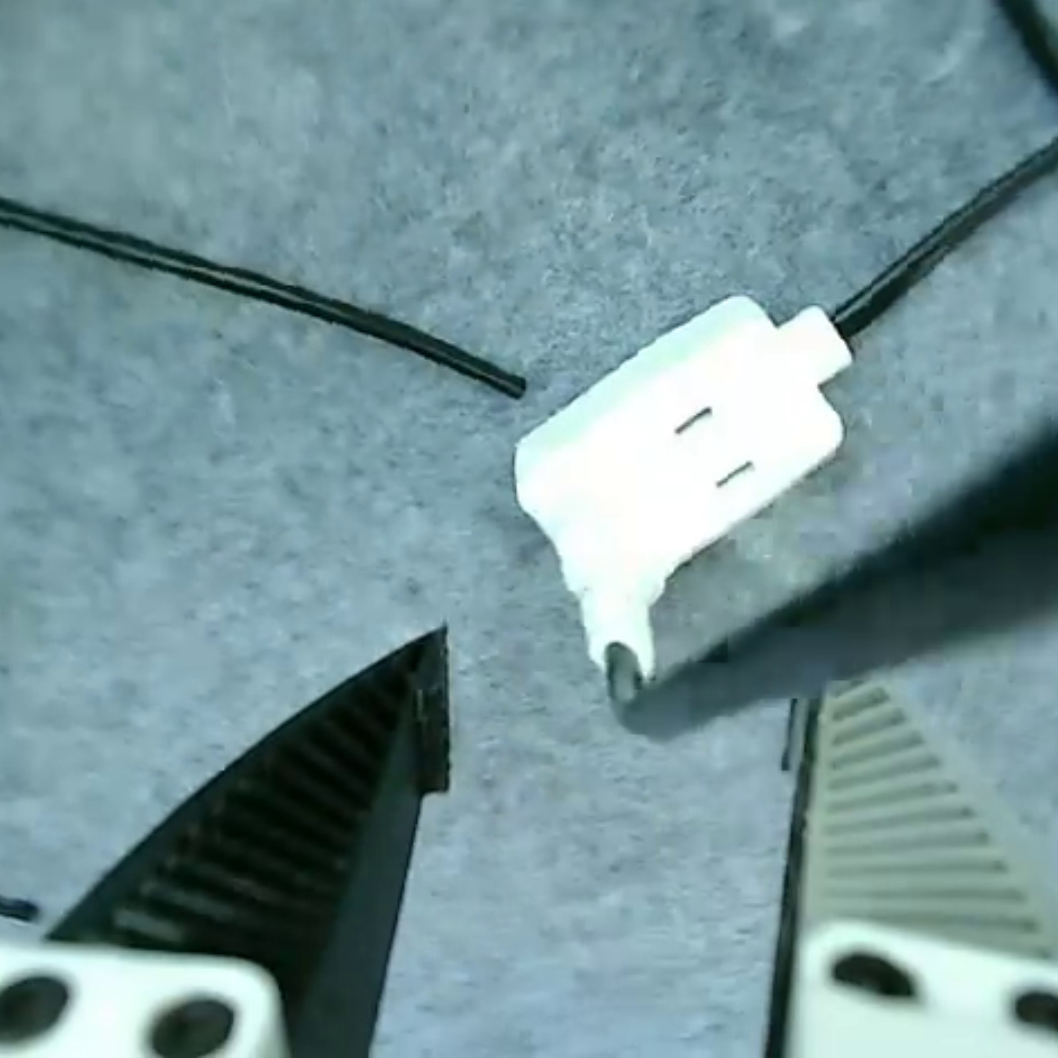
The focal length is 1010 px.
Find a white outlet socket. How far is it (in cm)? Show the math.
Location: (679, 459)
Edge pixels: (586, 391), (745, 519)
Span in pixels = √((745 − 586)² + (519 − 391)²) = 204 px
Real span ≈ 3.4 cm
Depth = focal length × real span / span in pixels = 1010 × 3.4 / 204 = 16.8 cm
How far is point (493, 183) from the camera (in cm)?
15.8
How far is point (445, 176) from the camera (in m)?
0.158
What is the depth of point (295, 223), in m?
0.161
